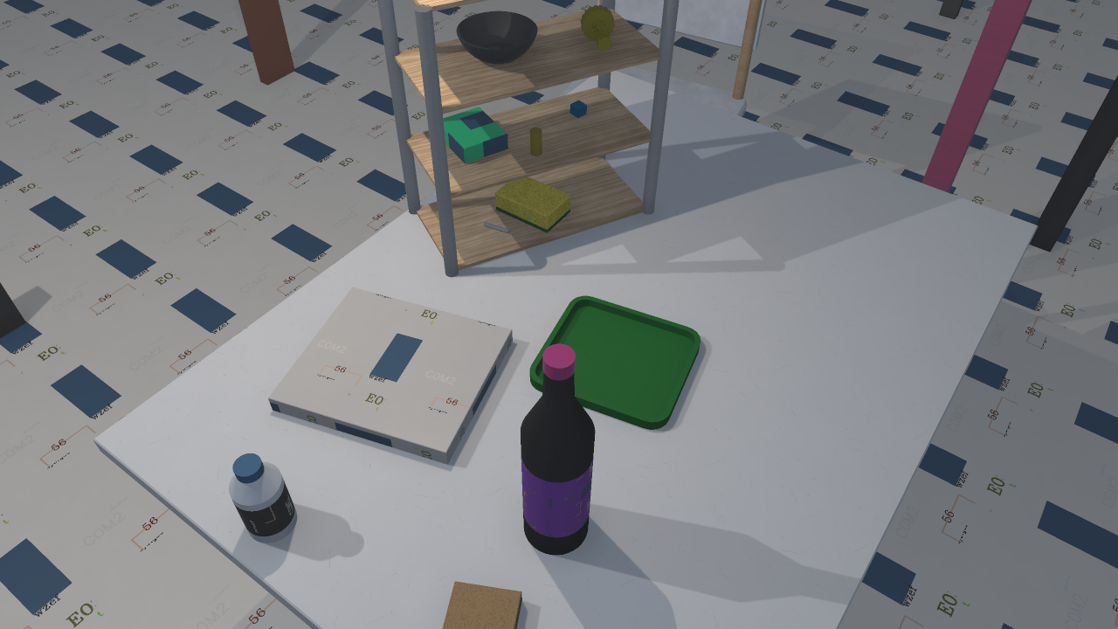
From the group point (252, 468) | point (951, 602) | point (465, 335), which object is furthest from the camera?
point (951, 602)

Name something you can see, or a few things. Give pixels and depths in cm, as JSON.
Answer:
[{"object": "cylinder", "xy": [535, 141], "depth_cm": 122.7}, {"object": "bowl", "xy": [497, 36], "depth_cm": 119.6}]

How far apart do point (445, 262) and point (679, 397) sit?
0.407 metres

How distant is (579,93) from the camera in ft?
4.503

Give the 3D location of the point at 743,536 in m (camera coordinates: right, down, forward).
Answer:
(0.216, 0.260, 0.967)

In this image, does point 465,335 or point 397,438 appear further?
point 465,335

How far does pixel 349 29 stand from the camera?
3292 millimetres

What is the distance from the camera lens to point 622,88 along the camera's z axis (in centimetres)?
166.1

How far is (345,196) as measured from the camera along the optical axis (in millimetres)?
2543

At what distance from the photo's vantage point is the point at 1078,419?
197.5 centimetres

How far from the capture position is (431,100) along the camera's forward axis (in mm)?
1050

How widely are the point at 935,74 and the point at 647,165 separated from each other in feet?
7.497

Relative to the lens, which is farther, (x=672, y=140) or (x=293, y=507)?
(x=672, y=140)

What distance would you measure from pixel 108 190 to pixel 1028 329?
8.799 feet

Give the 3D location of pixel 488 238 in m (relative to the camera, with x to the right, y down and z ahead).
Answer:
(-0.112, -0.121, 1.324)

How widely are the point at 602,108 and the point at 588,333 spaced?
392 millimetres

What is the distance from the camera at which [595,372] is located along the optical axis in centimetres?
113.5

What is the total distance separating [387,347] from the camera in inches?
44.57
